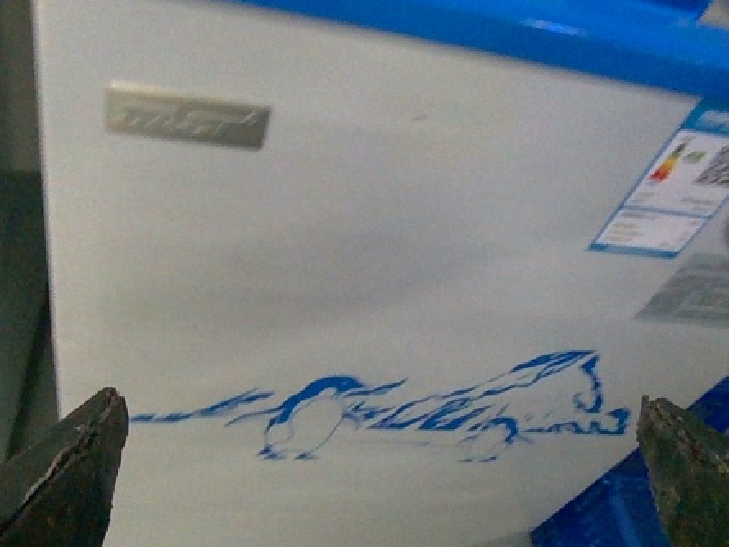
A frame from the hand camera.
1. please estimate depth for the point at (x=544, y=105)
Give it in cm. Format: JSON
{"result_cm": 31.4}
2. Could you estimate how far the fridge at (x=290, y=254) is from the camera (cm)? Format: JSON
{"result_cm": 35.7}
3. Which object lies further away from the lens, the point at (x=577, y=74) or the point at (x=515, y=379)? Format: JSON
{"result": "point at (x=515, y=379)"}
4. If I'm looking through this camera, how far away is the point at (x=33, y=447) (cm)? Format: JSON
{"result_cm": 8.0}
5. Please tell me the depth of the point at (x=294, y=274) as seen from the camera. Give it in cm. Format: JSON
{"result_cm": 36.9}
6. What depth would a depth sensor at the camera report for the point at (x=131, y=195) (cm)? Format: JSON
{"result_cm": 31.1}
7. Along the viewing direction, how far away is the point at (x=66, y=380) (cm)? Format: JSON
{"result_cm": 41.0}
